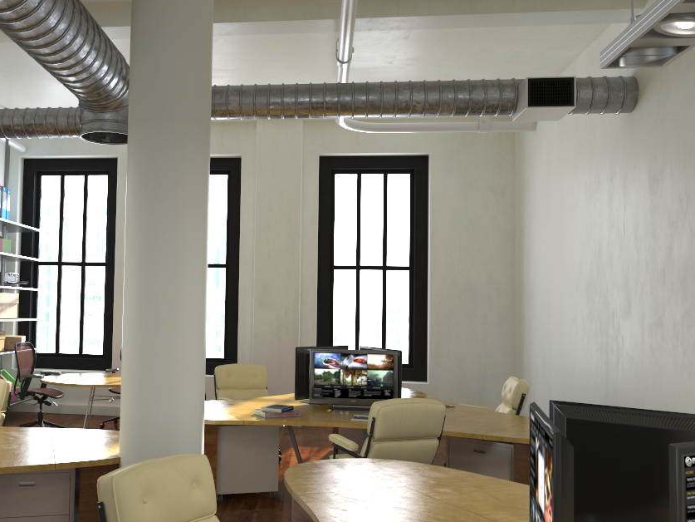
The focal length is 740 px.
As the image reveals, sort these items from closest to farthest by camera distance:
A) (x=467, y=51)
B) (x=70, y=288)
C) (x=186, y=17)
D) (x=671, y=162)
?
1. (x=186, y=17)
2. (x=671, y=162)
3. (x=467, y=51)
4. (x=70, y=288)

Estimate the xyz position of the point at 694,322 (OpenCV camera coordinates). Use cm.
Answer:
(249, 45, 592)

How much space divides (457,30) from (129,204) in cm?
450

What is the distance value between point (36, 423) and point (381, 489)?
638 centimetres

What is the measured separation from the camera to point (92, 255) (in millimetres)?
16459

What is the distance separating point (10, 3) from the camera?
3.93 meters

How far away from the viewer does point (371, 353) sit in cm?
691

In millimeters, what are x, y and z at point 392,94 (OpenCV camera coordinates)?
(389, -1509, 6888)

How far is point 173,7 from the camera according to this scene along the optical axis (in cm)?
432

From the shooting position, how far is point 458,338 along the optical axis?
10891mm

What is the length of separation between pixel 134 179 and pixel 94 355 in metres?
7.44

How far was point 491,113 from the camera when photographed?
23.1 feet

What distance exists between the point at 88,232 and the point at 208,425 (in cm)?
1169

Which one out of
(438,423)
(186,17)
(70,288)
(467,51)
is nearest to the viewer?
(186,17)

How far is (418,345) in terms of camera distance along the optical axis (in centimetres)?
1106

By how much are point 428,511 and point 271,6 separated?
4.92 metres

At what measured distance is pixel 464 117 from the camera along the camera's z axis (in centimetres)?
1101

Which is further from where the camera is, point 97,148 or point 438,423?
point 97,148

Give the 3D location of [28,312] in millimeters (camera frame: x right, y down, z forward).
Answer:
(-4949, 798, 10860)

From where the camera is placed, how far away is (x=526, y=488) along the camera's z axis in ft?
13.4

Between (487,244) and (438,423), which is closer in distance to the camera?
(438,423)

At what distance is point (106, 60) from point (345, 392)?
11.7ft

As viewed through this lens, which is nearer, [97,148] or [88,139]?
[88,139]
